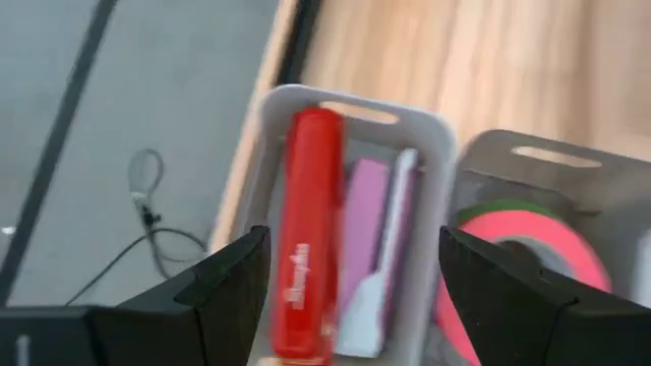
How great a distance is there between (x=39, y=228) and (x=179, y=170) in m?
0.53

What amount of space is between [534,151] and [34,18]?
1.76 m

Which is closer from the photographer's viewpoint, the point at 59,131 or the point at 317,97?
the point at 317,97

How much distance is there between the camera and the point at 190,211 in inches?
45.52

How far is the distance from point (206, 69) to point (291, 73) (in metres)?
1.07

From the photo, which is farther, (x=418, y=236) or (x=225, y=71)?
(x=225, y=71)

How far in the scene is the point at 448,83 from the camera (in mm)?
306

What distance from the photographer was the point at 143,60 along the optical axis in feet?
4.06

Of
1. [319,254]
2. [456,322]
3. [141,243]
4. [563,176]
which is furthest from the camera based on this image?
[141,243]

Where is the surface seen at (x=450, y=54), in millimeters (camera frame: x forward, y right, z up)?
(311, 115, 125)

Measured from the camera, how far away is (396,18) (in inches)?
12.55

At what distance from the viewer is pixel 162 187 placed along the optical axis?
3.836 ft

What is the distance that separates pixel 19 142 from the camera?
1.20 m

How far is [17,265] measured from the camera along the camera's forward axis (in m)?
1.13

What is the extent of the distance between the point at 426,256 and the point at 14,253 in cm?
149.5

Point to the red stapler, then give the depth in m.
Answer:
(308,234), 0.194 m

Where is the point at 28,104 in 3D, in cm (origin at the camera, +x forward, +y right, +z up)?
(121.8, -111.9, 30.8)

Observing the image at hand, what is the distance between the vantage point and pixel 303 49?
1.019 feet
